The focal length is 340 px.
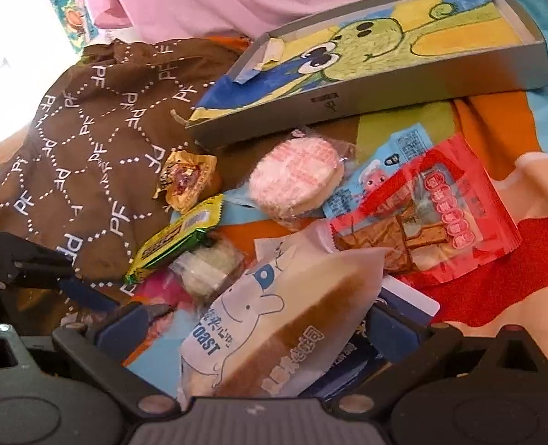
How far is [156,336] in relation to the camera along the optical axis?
9.44 inches

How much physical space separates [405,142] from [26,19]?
1.23 metres

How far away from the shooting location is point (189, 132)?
353mm

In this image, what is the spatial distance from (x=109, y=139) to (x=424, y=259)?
403 mm

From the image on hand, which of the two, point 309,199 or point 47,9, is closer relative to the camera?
point 309,199

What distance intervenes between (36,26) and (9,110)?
0.57 m

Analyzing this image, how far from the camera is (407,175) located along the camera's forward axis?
203 millimetres

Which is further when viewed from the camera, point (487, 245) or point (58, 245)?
point (58, 245)

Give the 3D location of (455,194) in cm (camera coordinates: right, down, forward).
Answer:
(10.8, -1.6, 18.3)

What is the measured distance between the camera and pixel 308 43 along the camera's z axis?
440mm

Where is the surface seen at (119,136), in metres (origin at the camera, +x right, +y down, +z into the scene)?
(-0.197, -0.111, 0.399)

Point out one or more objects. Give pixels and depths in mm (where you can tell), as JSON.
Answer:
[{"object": "brown cloth", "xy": [89, 162], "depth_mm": 412}, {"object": "toast bag", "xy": [276, 317]}]

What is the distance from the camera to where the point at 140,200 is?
0.36 m

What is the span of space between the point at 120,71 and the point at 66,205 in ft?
0.65

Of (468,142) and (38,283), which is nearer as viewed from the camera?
(468,142)

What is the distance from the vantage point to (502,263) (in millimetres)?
150

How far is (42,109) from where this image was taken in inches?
18.36

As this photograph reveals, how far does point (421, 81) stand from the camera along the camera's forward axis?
217mm
